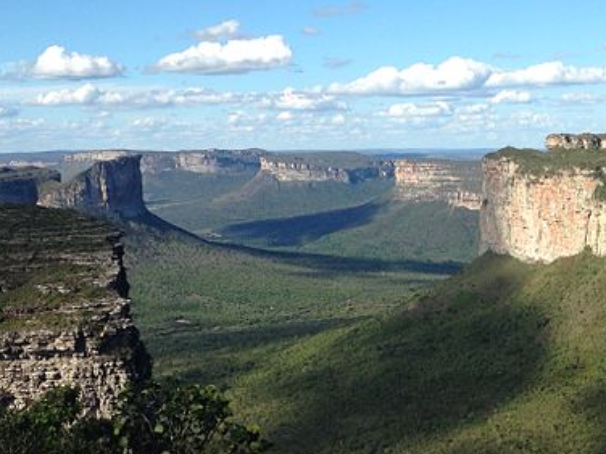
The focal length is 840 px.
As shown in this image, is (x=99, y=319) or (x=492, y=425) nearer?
(x=99, y=319)

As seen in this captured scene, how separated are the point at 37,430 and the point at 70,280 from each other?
39.4 metres

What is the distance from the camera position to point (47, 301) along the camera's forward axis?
52.6 metres

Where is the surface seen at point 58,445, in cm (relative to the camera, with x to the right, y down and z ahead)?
(-486, 435, 1643)

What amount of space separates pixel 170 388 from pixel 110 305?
32.5 m

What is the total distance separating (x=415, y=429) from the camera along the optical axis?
228 ft

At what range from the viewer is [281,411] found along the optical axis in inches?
3077

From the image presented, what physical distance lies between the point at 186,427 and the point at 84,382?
3333 cm

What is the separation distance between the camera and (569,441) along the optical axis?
203 feet

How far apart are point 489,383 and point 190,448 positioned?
61.5m

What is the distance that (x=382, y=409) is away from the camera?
75147 mm

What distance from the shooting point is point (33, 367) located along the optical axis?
4977 centimetres

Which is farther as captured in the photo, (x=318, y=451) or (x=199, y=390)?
(x=318, y=451)

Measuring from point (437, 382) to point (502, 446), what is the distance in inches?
657

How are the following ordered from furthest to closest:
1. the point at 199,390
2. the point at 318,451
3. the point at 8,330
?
the point at 318,451, the point at 8,330, the point at 199,390

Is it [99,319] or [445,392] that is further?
[445,392]

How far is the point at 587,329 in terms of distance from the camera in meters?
81.3

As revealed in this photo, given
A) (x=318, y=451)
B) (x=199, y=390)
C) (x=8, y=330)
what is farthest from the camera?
(x=318, y=451)

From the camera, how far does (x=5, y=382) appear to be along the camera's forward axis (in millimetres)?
49704

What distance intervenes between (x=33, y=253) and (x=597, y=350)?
50097 millimetres

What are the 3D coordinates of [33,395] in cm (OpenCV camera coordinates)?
(-1596, 996, 4870)

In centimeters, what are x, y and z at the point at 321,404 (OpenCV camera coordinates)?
(164, 1670, 7889)

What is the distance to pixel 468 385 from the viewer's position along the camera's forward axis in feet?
254
